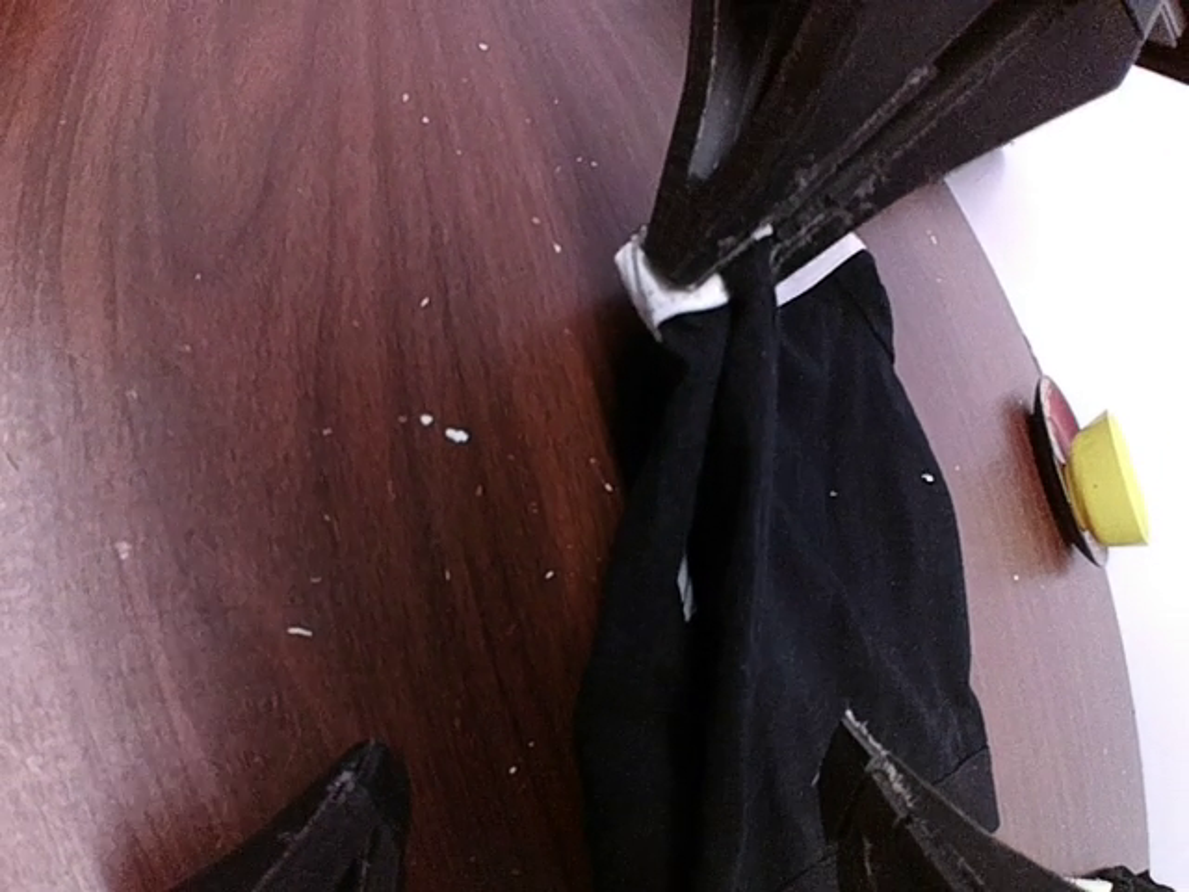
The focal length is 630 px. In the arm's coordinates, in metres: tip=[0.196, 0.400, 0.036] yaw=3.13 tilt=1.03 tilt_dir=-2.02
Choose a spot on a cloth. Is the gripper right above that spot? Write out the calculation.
Cloth: pixel (799, 558)
Going straight down, the gripper lands at: (536, 772)
Gap right in the image ~ 0.077 m
Gap up in the image ~ 0.054 m
Image right, in the arm's axes = (cos(yaw), sin(yaw)) = (cos(3.13), sin(3.13)) = (-1.000, 0.012)
Image up, in the arm's axes = (-sin(yaw), cos(yaw)) = (-0.012, -1.000)
Move = gap right * image right + gap up * image up = 0.077 * (-1.000, 0.012) + 0.054 * (-0.012, -1.000) = (-0.078, -0.053) m
Goal = tip + move = (0.196, 0.400) + (-0.078, -0.053) = (0.118, 0.347) m
Distance to move = sqrt((-0.078)**2 + (-0.053)**2) = 0.094 m
Lined up (within 0.02 m)? 0.094 >= 0.02, so no
